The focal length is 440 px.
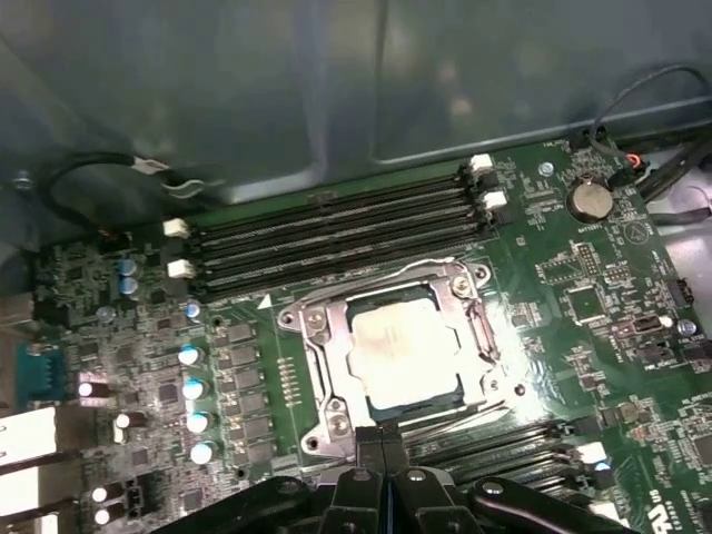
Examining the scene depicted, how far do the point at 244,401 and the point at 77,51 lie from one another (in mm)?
138

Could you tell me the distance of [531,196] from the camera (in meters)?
0.226

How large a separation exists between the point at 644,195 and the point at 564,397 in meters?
0.125

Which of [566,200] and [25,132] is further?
[566,200]

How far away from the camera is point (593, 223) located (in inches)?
8.71

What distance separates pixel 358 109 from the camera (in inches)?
6.98

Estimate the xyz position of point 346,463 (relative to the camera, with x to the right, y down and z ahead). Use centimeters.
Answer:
(-0.3, 8.1, 18.5)

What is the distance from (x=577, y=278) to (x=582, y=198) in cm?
4.1

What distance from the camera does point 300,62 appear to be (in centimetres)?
14.7

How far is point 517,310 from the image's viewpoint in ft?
0.682

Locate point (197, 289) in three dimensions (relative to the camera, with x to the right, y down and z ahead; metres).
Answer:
(-0.068, 0.008, 0.193)

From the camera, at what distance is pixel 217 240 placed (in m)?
0.213

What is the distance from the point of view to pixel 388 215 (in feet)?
0.712

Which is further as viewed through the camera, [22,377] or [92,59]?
[22,377]

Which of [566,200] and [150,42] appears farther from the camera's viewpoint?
[566,200]

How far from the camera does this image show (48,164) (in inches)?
6.38

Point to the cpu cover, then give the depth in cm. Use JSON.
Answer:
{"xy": [323, 374], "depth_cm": 19.3}

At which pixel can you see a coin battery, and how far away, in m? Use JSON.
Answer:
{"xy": [586, 201], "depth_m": 0.219}

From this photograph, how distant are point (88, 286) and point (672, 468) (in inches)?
10.84
